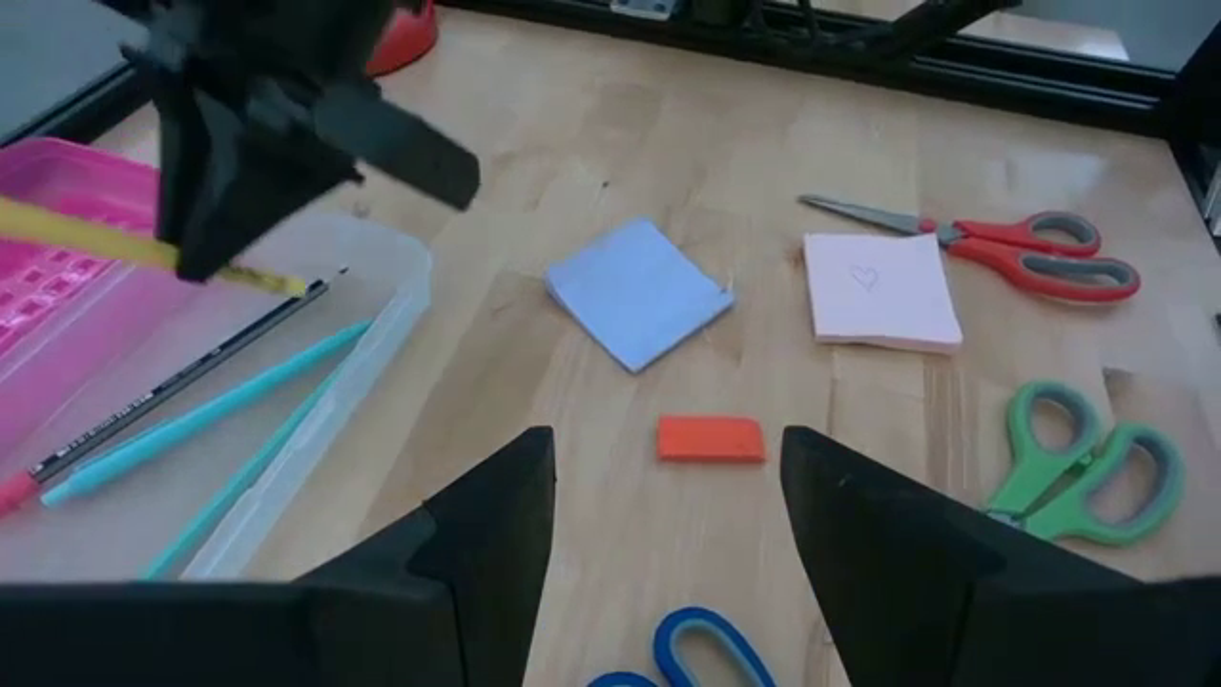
(1) Which way would a fan aimed from the green scissors at (1061, 518) at the blue notepad at (638, 294) push the air, left or right as seen by the camera?
Solution: left
(2) Because of the pink notepad at (880, 289), which side of the frame is the risky lane, left or right?
Solution: right
(3) If the image were flipped left-to-right, on which side of the green scissors at (1061, 518) would the red eraser at (697, 437) be, right or left?
Solution: right
(4) Reading the picture upward from its lower edge, which comes last, the pink notepad at (880, 289) or the red eraser at (697, 437)?
Solution: the pink notepad
